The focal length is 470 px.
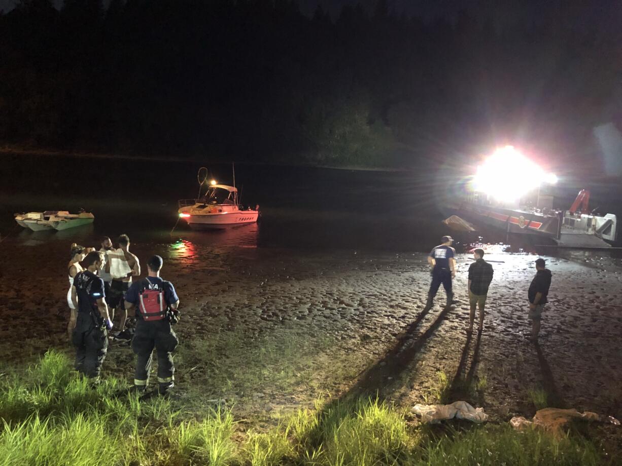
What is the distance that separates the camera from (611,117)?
6744 centimetres

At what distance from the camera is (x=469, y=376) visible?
20.2 ft

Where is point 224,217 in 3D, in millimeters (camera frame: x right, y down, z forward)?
(-4516, -834, 24312)

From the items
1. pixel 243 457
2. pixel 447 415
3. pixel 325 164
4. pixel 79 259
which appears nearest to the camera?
pixel 243 457

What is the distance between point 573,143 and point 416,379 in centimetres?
7442

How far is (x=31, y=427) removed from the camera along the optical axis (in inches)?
169

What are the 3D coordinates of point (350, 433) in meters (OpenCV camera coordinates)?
(0.37, 1.86, 4.32)

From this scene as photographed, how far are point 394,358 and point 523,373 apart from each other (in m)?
1.73

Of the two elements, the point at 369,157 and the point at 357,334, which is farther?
the point at 369,157

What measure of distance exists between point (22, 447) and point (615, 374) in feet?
22.7

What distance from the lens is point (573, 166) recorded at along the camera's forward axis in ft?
225

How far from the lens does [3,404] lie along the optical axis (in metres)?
4.67

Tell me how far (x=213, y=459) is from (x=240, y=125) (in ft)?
248

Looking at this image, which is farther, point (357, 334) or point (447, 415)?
point (357, 334)

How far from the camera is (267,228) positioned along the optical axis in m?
25.9

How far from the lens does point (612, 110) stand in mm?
67438

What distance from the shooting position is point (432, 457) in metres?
3.86

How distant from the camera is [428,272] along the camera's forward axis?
43.5 feet

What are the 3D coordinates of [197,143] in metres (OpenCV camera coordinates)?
(-17.61, -13.84, 72.00)

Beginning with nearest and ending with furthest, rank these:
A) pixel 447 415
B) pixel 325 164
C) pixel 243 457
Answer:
1. pixel 243 457
2. pixel 447 415
3. pixel 325 164

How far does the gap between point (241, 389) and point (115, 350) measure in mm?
2297

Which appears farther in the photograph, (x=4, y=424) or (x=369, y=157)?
(x=369, y=157)

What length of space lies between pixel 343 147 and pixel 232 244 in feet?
162
